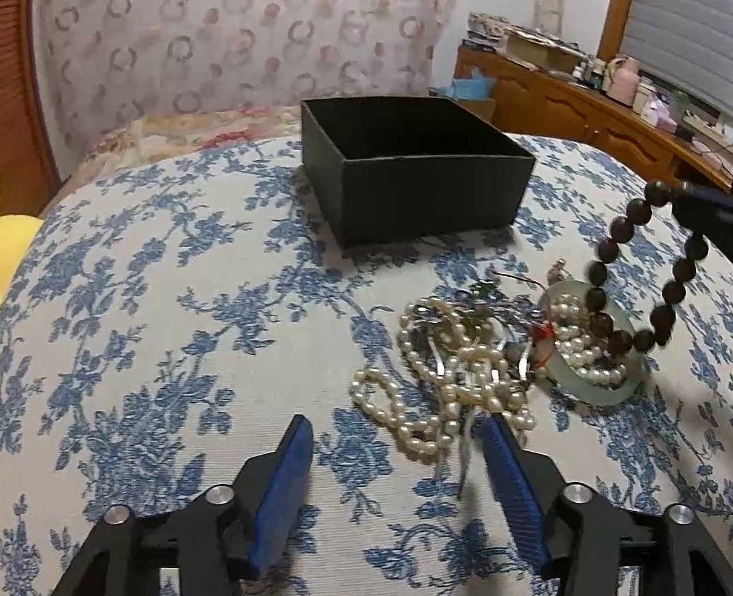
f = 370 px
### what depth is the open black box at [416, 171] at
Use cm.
19.3

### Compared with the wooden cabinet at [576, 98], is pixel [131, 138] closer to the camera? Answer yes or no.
yes

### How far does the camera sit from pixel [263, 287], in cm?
19.4

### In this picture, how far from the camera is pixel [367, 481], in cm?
12.6

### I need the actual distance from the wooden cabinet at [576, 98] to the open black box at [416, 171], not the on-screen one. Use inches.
63.4

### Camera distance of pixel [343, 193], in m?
0.190

